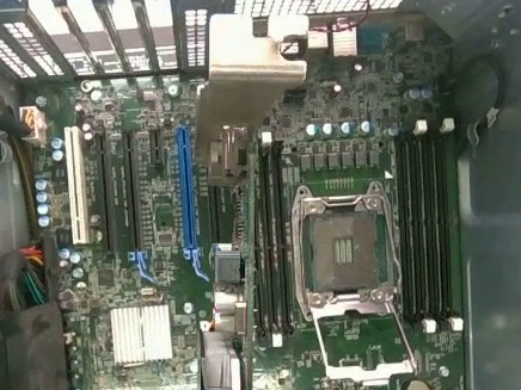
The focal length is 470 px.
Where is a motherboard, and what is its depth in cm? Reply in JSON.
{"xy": [351, 174], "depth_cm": 35.7}
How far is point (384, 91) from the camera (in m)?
0.355
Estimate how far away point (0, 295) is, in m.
0.292
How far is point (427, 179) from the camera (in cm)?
35.4
